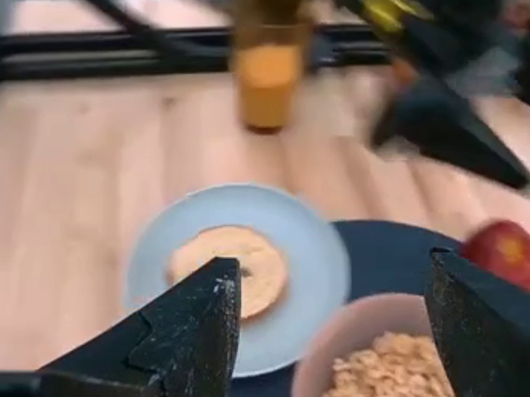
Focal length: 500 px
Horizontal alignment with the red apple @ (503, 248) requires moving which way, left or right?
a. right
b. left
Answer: a
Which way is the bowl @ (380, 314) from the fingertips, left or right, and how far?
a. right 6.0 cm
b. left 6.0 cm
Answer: a
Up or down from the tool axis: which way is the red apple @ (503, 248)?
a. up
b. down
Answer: b
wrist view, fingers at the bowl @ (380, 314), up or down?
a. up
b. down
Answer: b
